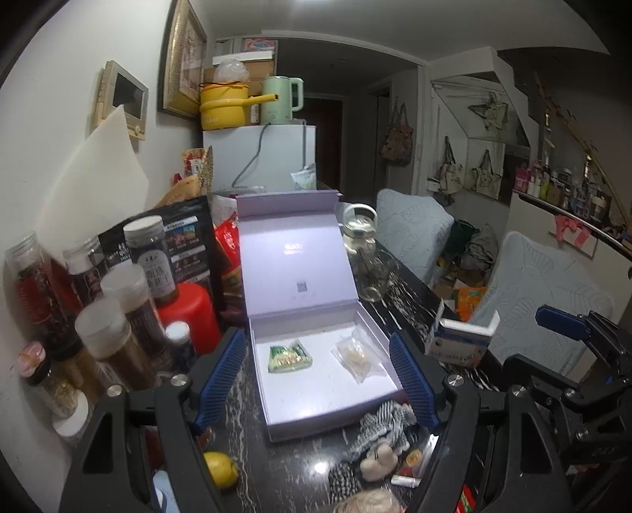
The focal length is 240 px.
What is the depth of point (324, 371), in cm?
39.2
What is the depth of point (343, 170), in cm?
388.1
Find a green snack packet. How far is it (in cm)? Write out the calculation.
Pixel: (289, 356)
Edges: (268, 362), (308, 352)
Size in the image = sqrt((308 - 268)**2 + (362 - 352)**2) = 41 px
Actual size ~ 7.2 cm
Distance = focal length * actual size / size in the image = 240 * 7.2 / 41 = 42.1 cm
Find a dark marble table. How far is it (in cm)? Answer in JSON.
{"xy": [276, 462], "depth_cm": 24.4}
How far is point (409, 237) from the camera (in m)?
0.823
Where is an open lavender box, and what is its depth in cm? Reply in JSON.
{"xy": [336, 414], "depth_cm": 27.5}
